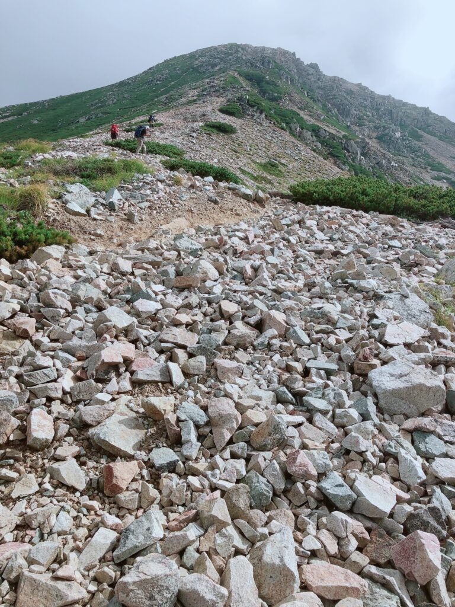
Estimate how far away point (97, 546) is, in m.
2.457
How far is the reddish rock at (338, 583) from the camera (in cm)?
236.3
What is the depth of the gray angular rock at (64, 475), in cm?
291.6
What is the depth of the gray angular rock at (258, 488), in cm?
292.2
